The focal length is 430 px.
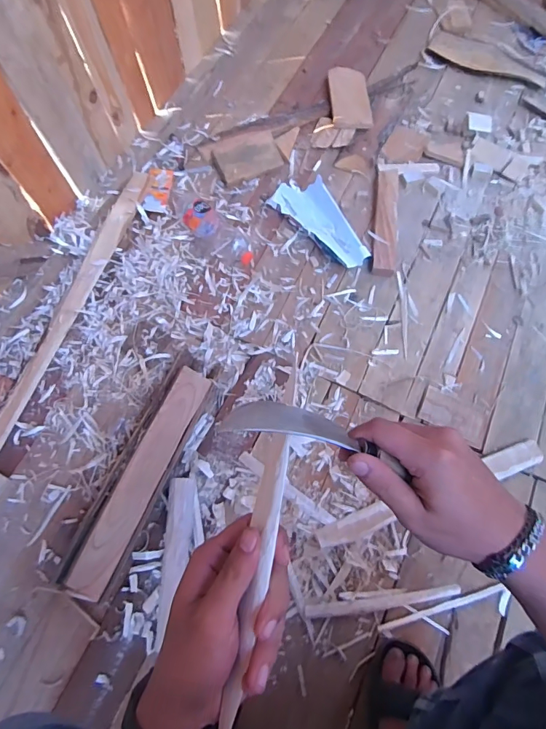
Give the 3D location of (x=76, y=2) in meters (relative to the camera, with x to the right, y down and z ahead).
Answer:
(-0.335, -0.616, 0.725)

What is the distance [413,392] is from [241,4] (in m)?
1.153

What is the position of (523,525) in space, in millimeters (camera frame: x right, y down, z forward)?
(163, 105, 277)

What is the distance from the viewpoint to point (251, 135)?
1.019 metres

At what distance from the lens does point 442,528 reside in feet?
0.892

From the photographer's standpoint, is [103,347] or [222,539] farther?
[103,347]

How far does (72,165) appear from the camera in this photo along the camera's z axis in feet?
2.821

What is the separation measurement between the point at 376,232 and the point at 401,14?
0.794 m

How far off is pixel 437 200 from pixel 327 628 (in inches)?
36.21

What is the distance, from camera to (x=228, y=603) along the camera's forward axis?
0.252m

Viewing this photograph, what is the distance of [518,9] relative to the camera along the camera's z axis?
1.283 metres

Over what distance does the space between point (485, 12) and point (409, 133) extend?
55.4 cm

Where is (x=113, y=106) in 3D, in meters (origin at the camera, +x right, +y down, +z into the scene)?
(-0.336, -0.541, 0.895)

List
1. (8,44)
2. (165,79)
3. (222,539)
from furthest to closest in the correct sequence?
(165,79)
(8,44)
(222,539)

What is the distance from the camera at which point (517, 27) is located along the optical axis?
48.29 inches

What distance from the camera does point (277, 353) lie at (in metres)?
0.848

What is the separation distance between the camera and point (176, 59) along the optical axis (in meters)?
1.005

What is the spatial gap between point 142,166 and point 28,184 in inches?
10.35

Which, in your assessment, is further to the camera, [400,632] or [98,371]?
[98,371]

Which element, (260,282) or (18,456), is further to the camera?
(260,282)

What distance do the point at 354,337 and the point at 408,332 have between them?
11.8cm

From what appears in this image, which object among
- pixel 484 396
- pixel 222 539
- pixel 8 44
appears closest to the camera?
pixel 222 539

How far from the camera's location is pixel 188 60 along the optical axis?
1.050 metres
